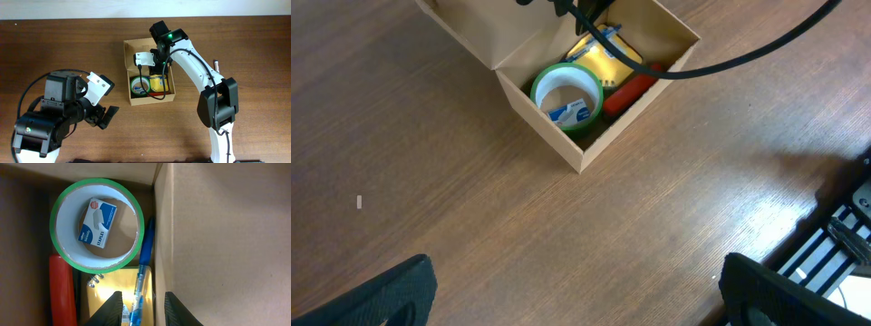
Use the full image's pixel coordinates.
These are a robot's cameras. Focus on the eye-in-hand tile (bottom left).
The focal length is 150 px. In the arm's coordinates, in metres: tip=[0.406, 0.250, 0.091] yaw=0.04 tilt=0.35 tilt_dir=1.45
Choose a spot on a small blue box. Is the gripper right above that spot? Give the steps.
Small blue box: pixel (97, 223)
Spot straight below the gripper: (140, 269)
Gap right in the picture ≈ -0.050 m
Gap up in the picture ≈ 0.053 m
Picture right, in the arm's axes = (cos(yaw), sin(yaw)) = (cos(0.04), sin(0.04)) = (0.999, 0.040)
Picture up, in the arm's axes = (-sin(yaw), cos(yaw)) = (-0.040, 0.999)
Move = gap right * picture right + gap up * picture up = -0.050 * (0.999, 0.040) + 0.053 * (-0.040, 0.999) = (-0.052, 0.051) m
Goal = tip + move = (0.406, 0.250) + (-0.052, 0.051) = (0.354, 0.301) m
Length of the move = sqrt((-0.052)^2 + 0.051^2) = 0.073 m
Lined up (within 0.02 m)? 0.073 >= 0.02, so no
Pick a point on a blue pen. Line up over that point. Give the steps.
Blue pen: pixel (145, 261)
Spot straight below the gripper: (140, 269)
Gap right in the picture ≈ 0.006 m
Gap up in the picture ≈ 0.010 m
Picture right, in the arm's axes = (cos(yaw), sin(yaw)) = (cos(0.04), sin(0.04)) = (0.999, 0.040)
Picture up, in the arm's axes = (-sin(yaw), cos(yaw)) = (-0.040, 0.999)
Move = gap right * picture right + gap up * picture up = 0.006 * (0.999, 0.040) + 0.010 * (-0.040, 0.999) = (0.006, 0.010) m
Goal = tip + move = (0.406, 0.250) + (0.006, 0.010) = (0.412, 0.260) m
Length of the move = sqrt(0.006^2 + 0.010^2) = 0.012 m
Lined up to begin with (within 0.02 m)? 0.012 < 0.02, so yes
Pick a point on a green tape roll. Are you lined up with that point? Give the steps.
Green tape roll: pixel (129, 240)
Spot straight below the gripper: (140, 269)
Gap right in the picture ≈ -0.013 m
Gap up in the picture ≈ 0.032 m
Picture right, in the arm's axes = (cos(yaw), sin(yaw)) = (cos(0.04), sin(0.04)) = (0.999, 0.040)
Picture up, in the arm's axes = (-sin(yaw), cos(yaw)) = (-0.040, 0.999)
Move = gap right * picture right + gap up * picture up = -0.013 * (0.999, 0.040) + 0.032 * (-0.040, 0.999) = (-0.014, 0.031) m
Goal = tip + move = (0.406, 0.250) + (-0.014, 0.031) = (0.392, 0.281) m
Length of the move = sqrt((-0.014)^2 + 0.031^2) = 0.034 m
Lined up (within 0.02 m)? 0.034 >= 0.02, so no
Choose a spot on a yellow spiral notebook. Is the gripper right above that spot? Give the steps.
Yellow spiral notebook: pixel (107, 292)
Spot straight below the gripper: (140, 269)
Gap right in the picture ≈ -0.039 m
Gap up in the picture ≈ -0.029 m
Picture right, in the arm's axes = (cos(yaw), sin(yaw)) = (cos(0.04), sin(0.04)) = (0.999, 0.040)
Picture up, in the arm's axes = (-sin(yaw), cos(yaw)) = (-0.040, 0.999)
Move = gap right * picture right + gap up * picture up = -0.039 * (0.999, 0.040) + (-0.029) * (-0.040, 0.999) = (-0.038, -0.031) m
Goal = tip + move = (0.406, 0.250) + (-0.038, -0.031) = (0.368, 0.219) m
Length of the move = sqrt((-0.038)^2 + (-0.031)^2) = 0.049 m
Lined up (within 0.02 m)? 0.049 >= 0.02, so no
